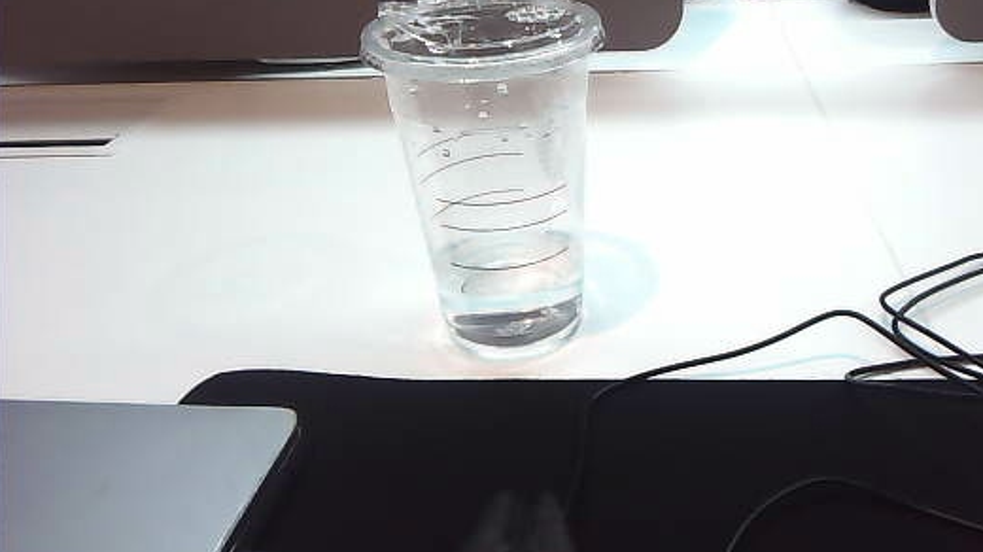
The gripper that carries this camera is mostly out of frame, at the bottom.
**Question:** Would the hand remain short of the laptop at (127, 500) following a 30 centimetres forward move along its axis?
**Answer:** No

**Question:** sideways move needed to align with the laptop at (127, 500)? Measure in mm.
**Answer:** 153 left

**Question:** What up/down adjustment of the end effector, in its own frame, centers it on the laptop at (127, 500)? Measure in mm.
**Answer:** 152 down

